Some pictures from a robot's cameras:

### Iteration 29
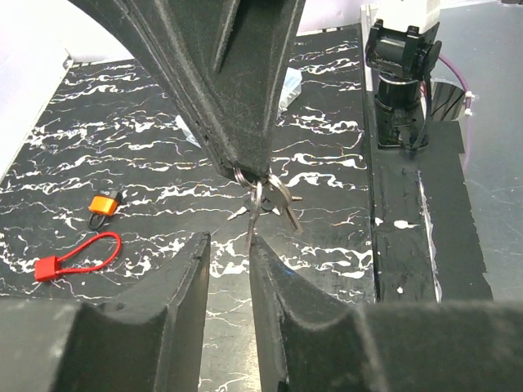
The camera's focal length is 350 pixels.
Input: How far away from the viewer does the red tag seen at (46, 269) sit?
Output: Approximately 20.3 in.
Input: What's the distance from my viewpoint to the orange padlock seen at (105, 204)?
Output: Around 22.2 in.
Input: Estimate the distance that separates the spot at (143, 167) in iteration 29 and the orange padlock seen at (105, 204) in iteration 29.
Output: The distance is about 3.9 in.
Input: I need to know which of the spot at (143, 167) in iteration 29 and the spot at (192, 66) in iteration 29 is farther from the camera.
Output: I'd go with the spot at (143, 167) in iteration 29.

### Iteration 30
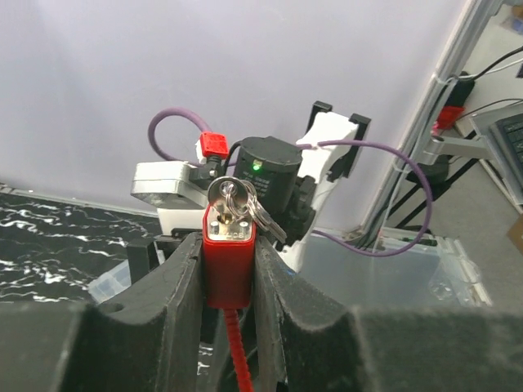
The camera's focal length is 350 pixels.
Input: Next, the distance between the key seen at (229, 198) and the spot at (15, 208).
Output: Best guess: 37.4 in.
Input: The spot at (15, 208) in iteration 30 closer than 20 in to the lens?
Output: No.

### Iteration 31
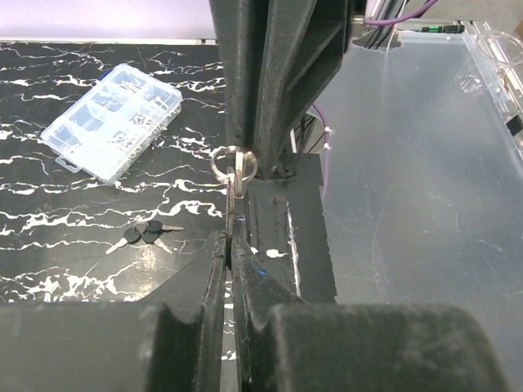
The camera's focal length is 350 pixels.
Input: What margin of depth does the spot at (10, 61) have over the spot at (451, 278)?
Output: Roughly 3.9 in farther from the camera.
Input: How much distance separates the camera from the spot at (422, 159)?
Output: Estimated at 25.4 in.
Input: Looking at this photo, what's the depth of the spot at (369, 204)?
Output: Close to 23.0 in.
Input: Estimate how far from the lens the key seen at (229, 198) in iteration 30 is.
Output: Its depth is about 4.9 in.

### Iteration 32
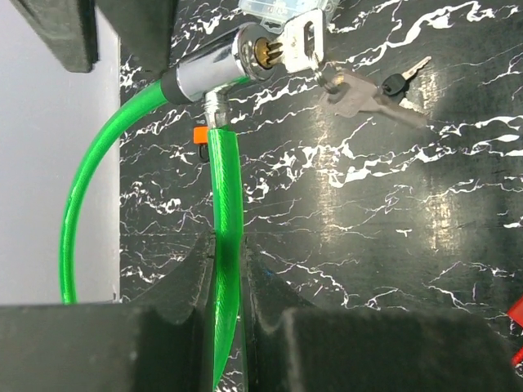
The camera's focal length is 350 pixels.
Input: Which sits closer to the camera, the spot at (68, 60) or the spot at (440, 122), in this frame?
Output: The spot at (68, 60) is closer to the camera.
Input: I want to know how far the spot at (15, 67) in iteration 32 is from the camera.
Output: Its depth is about 24.3 in.
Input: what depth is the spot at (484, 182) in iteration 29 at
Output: The depth is 19.3 in.

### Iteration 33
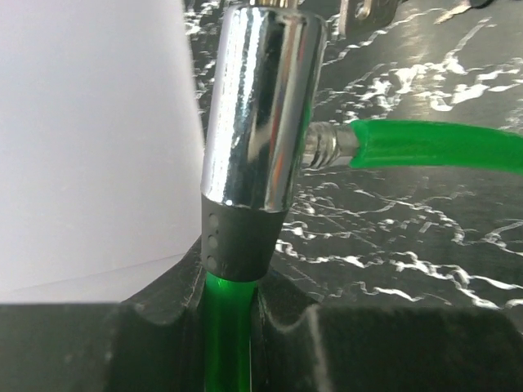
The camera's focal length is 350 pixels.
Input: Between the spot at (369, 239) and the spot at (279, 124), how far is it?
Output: It comes to 17.2 in.
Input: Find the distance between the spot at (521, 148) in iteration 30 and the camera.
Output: 26.3 in, roughly.
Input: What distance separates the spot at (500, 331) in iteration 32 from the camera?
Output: That's 13.2 in.
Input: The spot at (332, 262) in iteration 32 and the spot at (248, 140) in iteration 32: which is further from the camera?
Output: The spot at (248, 140) in iteration 32 is the more distant one.
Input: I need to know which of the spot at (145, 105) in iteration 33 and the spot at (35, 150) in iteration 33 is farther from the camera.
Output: The spot at (145, 105) in iteration 33 sits farther back.
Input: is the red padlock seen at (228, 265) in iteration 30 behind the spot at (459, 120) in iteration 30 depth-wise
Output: No.
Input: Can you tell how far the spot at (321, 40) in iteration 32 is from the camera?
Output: Looks like 5.0 in.
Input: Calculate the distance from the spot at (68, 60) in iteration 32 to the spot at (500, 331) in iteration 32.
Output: approx 15.6 in
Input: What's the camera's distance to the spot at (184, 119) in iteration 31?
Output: It's 24.5 in away.
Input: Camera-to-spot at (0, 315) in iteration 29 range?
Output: The spot at (0, 315) in iteration 29 sits about 1.2 in away.
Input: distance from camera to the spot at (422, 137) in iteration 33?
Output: 3.5 in.
